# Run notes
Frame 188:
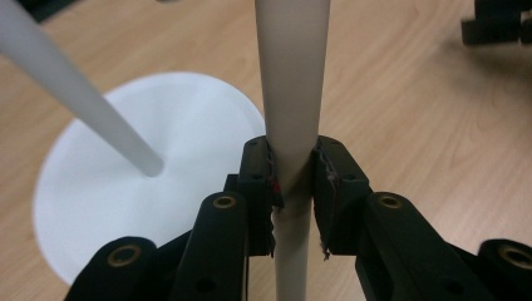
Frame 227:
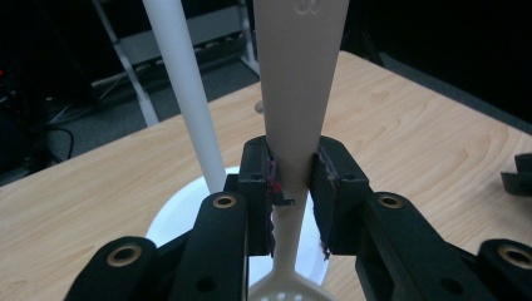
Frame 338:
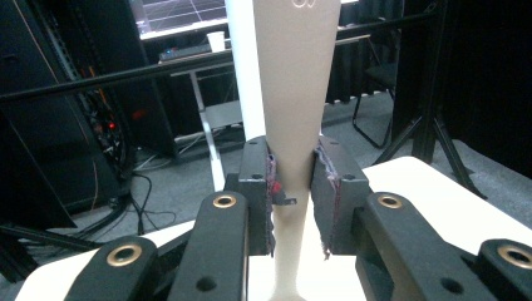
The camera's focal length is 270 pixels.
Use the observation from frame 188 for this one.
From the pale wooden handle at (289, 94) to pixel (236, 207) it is four centimetres.
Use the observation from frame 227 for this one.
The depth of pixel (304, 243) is twenty-nine centimetres.
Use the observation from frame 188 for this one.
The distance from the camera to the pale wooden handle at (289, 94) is eight centimetres.
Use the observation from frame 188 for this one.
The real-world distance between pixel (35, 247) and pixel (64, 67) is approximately eighteen centimetres.
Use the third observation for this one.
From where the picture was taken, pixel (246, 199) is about seven centimetres away.
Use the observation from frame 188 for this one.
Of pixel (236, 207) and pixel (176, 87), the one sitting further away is pixel (176, 87).
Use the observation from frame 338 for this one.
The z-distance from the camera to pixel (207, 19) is one hundred fifty-eight centimetres.
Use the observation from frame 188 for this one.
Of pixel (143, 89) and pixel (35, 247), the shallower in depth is pixel (35, 247).
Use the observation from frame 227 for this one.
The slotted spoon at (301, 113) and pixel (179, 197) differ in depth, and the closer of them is the slotted spoon at (301, 113).
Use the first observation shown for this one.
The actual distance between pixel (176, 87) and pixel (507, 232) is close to thirty-one centimetres.
